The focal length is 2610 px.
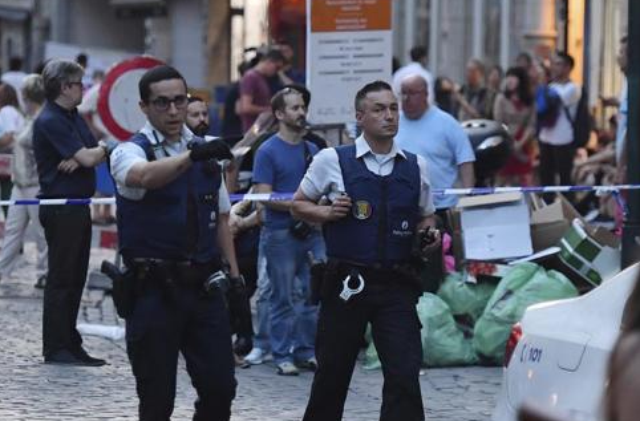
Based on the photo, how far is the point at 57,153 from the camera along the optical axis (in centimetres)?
1598

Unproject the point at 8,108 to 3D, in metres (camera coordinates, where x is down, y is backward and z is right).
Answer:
(-1.00, -25.60, -3.05)

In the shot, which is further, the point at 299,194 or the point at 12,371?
the point at 12,371

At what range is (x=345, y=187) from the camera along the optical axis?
1111 cm

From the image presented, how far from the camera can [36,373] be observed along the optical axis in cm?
1512

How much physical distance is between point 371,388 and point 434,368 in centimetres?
101

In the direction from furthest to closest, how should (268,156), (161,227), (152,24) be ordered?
1. (152,24)
2. (268,156)
3. (161,227)

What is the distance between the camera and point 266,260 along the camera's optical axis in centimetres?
1562

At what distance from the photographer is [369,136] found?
11.3 m

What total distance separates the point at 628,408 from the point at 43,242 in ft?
51.0

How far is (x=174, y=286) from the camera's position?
386 inches

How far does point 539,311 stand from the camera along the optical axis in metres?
9.24

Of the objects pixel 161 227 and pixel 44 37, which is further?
pixel 44 37

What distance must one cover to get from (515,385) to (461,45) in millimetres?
29488

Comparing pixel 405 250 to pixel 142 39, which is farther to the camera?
pixel 142 39

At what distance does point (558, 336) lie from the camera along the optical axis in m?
8.90

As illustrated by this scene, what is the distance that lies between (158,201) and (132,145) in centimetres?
24

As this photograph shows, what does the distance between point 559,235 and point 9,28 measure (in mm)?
48143

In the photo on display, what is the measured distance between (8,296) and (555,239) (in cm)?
498

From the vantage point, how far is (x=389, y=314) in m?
11.2

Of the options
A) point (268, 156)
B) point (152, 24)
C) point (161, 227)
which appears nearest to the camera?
point (161, 227)

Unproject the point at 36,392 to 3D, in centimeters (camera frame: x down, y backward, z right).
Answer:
(100, -1428, -156)

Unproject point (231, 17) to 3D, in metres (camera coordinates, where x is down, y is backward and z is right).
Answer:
(-3.74, -50.83, -1.72)
